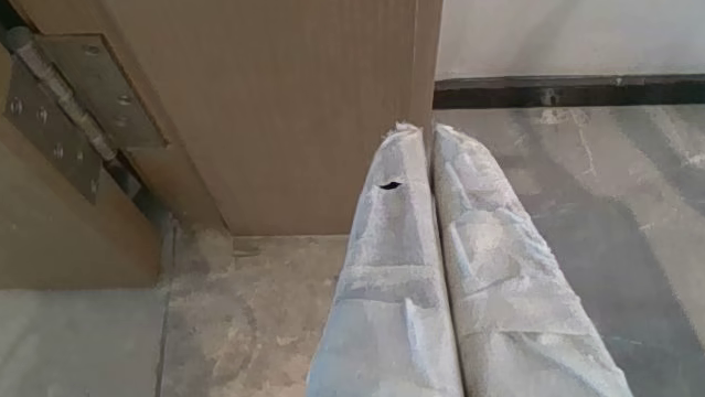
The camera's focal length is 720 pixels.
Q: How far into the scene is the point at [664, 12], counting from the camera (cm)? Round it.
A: Maybe 66cm.
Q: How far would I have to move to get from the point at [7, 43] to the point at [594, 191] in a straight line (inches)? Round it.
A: Just about 22in.
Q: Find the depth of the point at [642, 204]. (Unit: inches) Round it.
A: About 29in from the camera.
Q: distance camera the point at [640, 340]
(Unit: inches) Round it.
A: Around 27in.
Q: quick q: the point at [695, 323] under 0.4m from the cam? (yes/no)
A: no
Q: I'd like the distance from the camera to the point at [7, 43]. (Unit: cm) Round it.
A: It's 44cm away.
